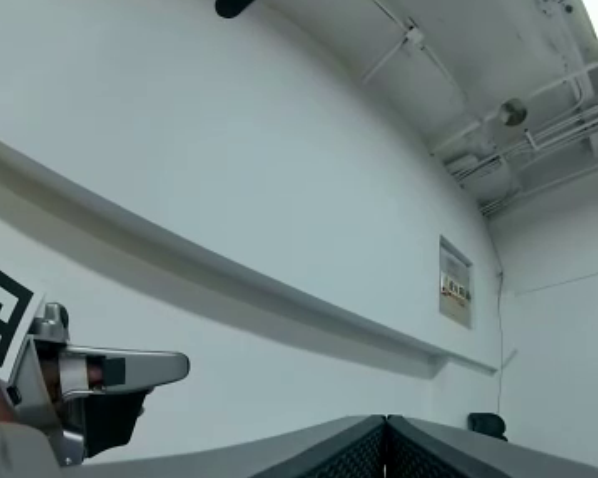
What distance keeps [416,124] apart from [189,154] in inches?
63.73

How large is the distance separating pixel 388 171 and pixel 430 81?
2.589 feet

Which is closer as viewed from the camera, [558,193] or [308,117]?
[308,117]

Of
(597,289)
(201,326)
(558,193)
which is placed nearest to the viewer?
(201,326)

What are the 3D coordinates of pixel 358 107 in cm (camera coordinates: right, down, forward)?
(31.0, -80.1, 146.7)

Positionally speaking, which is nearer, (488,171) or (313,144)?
(313,144)

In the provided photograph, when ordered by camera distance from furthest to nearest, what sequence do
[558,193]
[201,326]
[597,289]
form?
[558,193]
[597,289]
[201,326]

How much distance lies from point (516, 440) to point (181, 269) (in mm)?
2114

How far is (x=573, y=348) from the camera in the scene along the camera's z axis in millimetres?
858

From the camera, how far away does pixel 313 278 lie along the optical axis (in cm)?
87.3

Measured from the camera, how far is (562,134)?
1.180 metres

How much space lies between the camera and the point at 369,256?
1.042 meters

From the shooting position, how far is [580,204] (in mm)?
1219

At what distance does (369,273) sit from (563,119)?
192.2cm

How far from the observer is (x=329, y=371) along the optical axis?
911 mm

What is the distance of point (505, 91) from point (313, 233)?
1.840 m

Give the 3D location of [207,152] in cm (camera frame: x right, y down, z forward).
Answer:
(-31.1, -28.9, 88.7)

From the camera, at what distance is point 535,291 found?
1.303 meters

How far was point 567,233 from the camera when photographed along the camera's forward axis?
49.16 inches

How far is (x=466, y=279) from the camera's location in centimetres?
145.8

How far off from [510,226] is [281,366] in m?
2.252

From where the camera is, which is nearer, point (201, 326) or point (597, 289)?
point (201, 326)

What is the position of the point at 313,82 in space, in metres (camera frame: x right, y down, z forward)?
(0.031, -0.847, 1.338)
